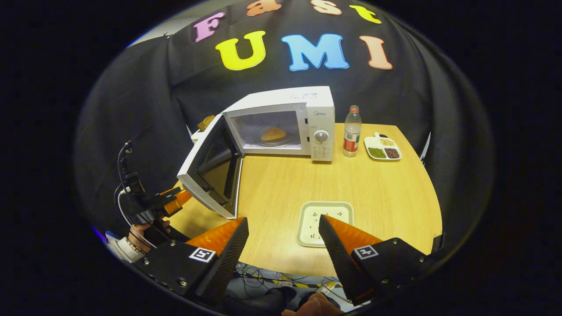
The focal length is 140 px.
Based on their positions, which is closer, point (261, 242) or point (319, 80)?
point (261, 242)

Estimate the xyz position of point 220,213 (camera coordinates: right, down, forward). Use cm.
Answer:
(-17.6, 16.8, 34.8)

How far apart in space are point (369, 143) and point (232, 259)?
2.063 ft

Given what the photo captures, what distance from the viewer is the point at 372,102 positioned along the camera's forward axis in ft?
2.056

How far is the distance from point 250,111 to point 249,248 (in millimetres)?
489

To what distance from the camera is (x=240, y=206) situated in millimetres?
425

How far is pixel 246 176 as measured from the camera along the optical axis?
1.726 feet

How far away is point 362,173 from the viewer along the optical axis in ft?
1.413

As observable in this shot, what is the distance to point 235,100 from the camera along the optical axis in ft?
2.698

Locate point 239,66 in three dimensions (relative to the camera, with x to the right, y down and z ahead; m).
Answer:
(-0.257, -0.650, 0.638)

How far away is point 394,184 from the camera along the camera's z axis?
35.2 centimetres

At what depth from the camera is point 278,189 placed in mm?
453

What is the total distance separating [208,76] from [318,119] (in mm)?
839

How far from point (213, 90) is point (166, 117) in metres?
0.454

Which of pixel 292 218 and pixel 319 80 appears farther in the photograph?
pixel 319 80

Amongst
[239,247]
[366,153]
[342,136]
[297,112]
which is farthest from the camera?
[342,136]

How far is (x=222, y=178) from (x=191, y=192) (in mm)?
127

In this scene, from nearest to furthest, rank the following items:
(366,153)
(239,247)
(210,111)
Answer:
(239,247) < (366,153) < (210,111)

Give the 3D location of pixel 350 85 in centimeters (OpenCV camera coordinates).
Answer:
(37.8, -47.9, 61.0)

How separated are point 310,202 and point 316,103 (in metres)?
0.326

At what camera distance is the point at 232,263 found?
0.076 metres

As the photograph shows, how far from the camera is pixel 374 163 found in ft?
1.467

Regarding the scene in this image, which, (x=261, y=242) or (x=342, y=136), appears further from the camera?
(x=342, y=136)
